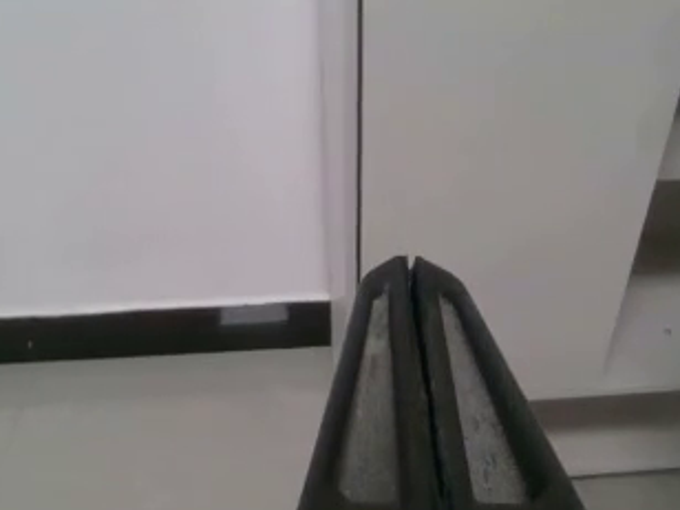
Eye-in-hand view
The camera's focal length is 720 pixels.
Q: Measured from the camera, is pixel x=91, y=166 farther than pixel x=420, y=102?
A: yes
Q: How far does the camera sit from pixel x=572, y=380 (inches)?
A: 23.4 inches
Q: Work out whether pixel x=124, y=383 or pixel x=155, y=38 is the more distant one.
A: pixel x=124, y=383
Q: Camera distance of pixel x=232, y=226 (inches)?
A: 28.5 inches
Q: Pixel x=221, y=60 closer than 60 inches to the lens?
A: yes
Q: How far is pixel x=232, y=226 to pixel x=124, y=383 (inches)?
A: 8.0 inches
